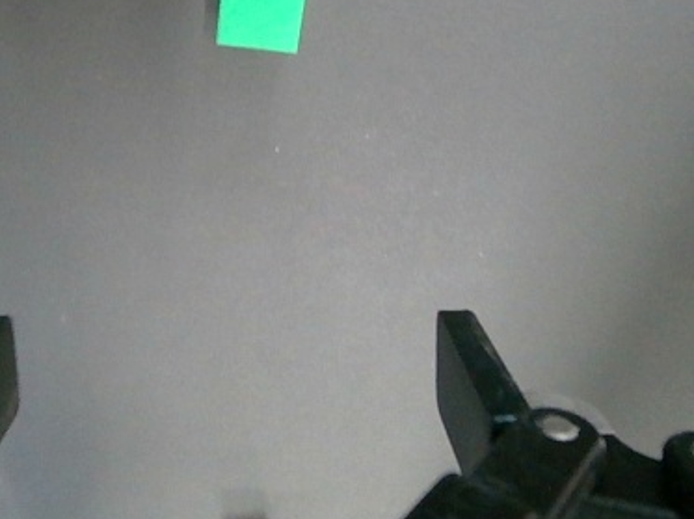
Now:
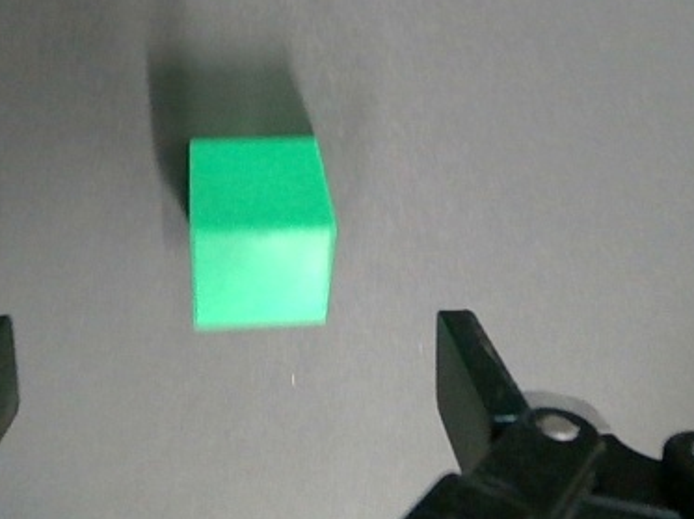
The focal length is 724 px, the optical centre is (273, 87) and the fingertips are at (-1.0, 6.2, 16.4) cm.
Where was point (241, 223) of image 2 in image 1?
out of view
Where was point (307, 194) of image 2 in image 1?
out of view
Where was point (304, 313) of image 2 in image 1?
[283, 45]
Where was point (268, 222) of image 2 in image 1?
out of view
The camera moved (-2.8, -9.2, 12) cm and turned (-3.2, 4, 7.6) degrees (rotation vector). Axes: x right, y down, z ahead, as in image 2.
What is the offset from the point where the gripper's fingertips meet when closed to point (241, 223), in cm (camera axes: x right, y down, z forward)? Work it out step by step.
Same point in image 1: out of view, so can't triangulate
Estimated depth: about 17.1 cm
Right of the camera = (x - centre x) * depth / focal length = (241 - 273) * 17.1 / 724 = -0.8 cm
Down from the camera = (y - centre y) * depth / focal length = (223 - 87) * 17.1 / 724 = 3.2 cm
Offset = (right, down, depth) - fingertips = (-0.8, 3.2, 17.1) - (-1.0, 6.2, 16.4) = (0.2, -3.0, 0.7) cm
Would closing now pinch that exact spot? no
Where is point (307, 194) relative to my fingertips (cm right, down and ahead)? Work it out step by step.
Same point in image 1: out of view, so can't triangulate
Estimated depth: about 18.0 cm
Right of the camera = (x - centre x) * depth / focal length = (307 - 273) * 18.0 / 724 = 0.8 cm
Down from the camera = (y - centre y) * depth / focal length = (194 - 87) * 18.0 / 724 = 2.7 cm
Offset = (right, down, depth) - fingertips = (0.8, 2.7, 18.0) - (-1.0, 6.2, 16.4) = (1.8, -3.5, 1.6) cm
Would closing now pinch that exact spot? no
